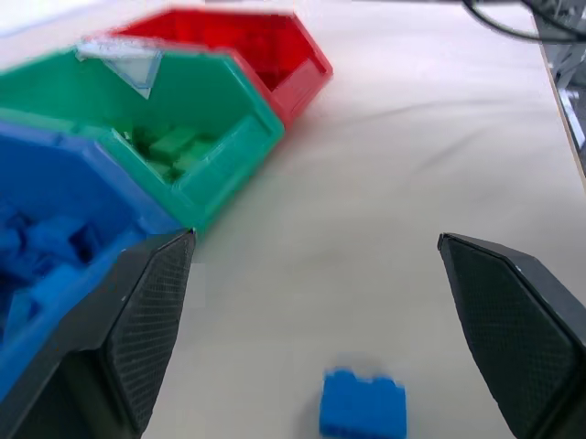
the point at (454, 281) observed depth (mm)	95
farther from viewpoint the point at (430, 112) vs the point at (214, 170)	point at (430, 112)
the point at (116, 404) camera distance (mm)	60
the point at (423, 134) distance from viewpoint (mm)	314
the point at (31, 342) depth estimate (mm)	127
sensor-to-point at (166, 26) distance (mm)	343
